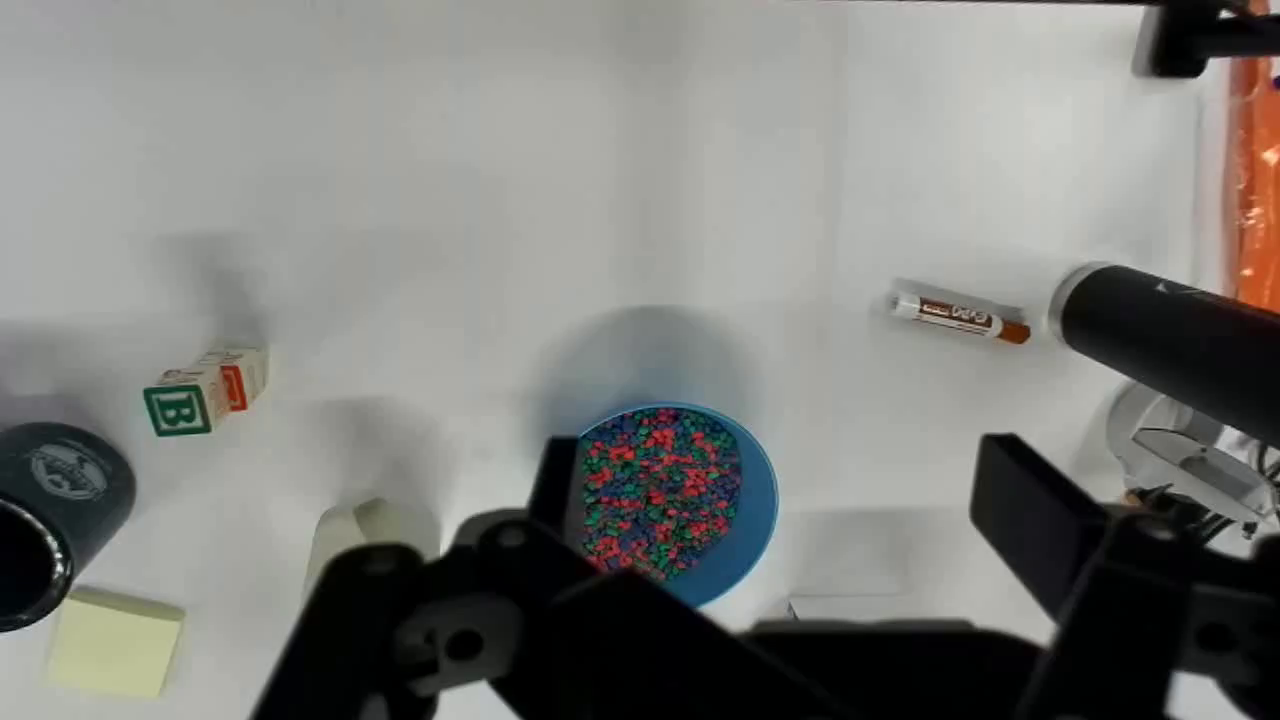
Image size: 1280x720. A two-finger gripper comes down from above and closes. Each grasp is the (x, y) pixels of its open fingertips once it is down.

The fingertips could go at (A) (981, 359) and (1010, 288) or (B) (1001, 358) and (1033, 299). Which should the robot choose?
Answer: A

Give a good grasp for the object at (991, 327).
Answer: [[947, 336], [966, 291]]

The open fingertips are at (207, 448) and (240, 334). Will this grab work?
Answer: Yes

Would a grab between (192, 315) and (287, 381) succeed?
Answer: No

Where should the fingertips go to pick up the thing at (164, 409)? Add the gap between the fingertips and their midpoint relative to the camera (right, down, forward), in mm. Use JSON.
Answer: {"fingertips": [[153, 355], [247, 421]], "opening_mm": 62, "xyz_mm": [-263, 15, 435]}

